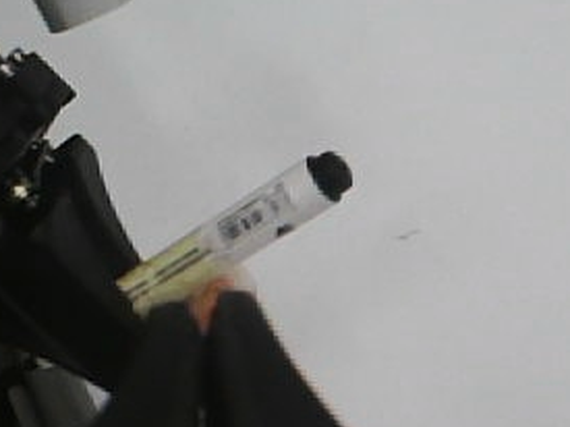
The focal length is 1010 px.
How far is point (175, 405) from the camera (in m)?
0.087
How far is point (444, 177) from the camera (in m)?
0.433
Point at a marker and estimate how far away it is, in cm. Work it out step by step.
Location: (305, 191)
Opposite edges: (132, 302), (345, 165)
Size in pixels = sqrt((345 - 132)^2 + (302 - 165)^2) = 253 px
Real size: about 7.6 cm
Distance from the camera = focal length * real size / size in pixels = 1010 * 7.6 / 253 = 30.3 cm
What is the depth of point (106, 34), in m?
0.550
